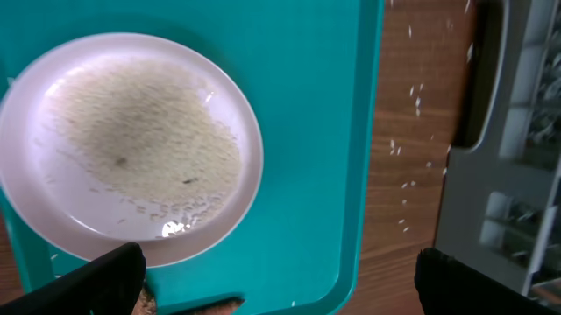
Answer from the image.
(1) Are the parallel jaws to the right of the round white plate located at 74,213? Reply YES or NO.
Solution: YES
(2) Based on this photo, does the teal tray located at 294,47 appear left of the end effector? Reply YES or NO.
Solution: NO
(3) Going by the picture alone, is the round white plate located at 74,213 up or down from the teal tray located at 294,47? One word.
Solution: down
